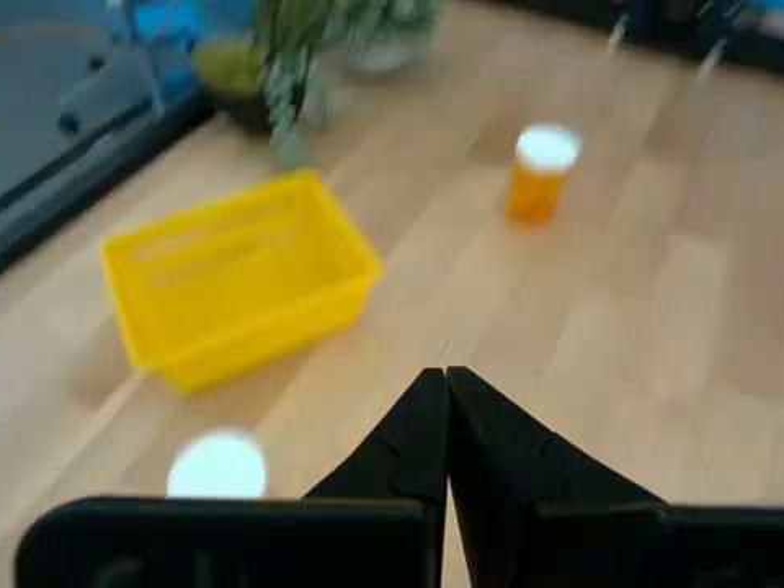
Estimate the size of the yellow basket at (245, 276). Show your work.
Real size: about 15.0 cm
Opposite edges: (119, 325), (363, 239)
Size in pixels = sqrt((363 - 119)^2 + (325 - 239)^2) = 259 px
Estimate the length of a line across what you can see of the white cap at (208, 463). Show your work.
Real size: about 4.0 cm
Opposite edges: (173, 463), (263, 463)
Size in pixels = 263 - 173 = 90 px
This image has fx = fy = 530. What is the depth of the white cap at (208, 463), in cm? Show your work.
Distance from the camera = focal length * real size / size in pixels = 530 * 4.0 / 90 = 23.6 cm
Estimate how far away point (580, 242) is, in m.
0.42
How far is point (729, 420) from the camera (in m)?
0.33
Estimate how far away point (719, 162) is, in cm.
48.8
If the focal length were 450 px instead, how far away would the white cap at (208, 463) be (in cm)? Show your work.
Distance from the camera = focal length * real size / size in pixels = 450 * 4.0 / 90 = 20.0 cm
